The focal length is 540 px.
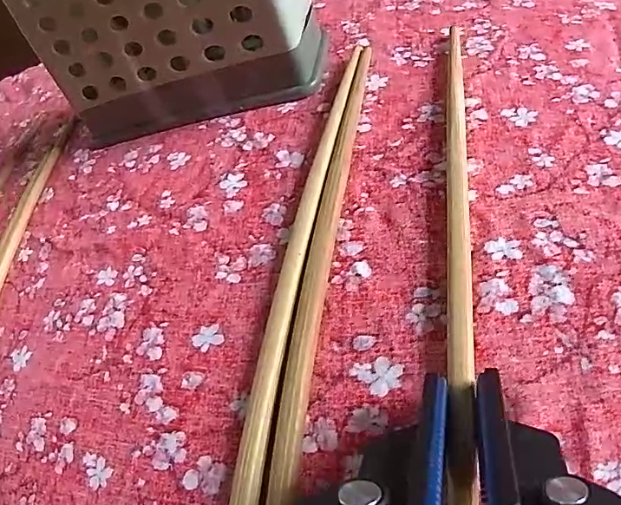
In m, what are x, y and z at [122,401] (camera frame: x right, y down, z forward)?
(-0.062, 0.045, 0.159)

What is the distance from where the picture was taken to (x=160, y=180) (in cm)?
22.3

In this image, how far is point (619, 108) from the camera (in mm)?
168

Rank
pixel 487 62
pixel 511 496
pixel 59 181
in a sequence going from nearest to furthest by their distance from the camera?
pixel 511 496 → pixel 487 62 → pixel 59 181

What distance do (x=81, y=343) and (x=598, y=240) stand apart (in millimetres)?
176

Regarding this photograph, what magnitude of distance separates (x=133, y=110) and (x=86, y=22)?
0.052 metres

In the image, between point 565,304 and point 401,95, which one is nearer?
point 565,304

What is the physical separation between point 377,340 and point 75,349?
11.3 cm

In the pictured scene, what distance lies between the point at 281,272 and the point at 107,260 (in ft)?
0.276

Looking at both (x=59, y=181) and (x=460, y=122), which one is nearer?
(x=460, y=122)

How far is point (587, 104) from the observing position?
17.5 cm

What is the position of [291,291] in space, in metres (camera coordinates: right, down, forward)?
(-0.006, 0.011, 0.156)

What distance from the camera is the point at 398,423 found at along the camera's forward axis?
126mm

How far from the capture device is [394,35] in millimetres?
240

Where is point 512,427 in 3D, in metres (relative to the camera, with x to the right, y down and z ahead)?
(0.036, 0.033, 0.091)

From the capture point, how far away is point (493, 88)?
0.639 feet

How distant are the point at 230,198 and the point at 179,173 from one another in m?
0.036

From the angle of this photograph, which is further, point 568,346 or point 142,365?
point 142,365

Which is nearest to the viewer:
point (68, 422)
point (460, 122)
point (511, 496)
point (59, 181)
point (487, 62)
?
point (511, 496)

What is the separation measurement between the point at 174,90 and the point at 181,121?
0.017 m

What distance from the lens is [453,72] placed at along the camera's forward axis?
20.1cm

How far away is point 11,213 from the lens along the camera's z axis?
0.263 metres

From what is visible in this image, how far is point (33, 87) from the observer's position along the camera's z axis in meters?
0.369
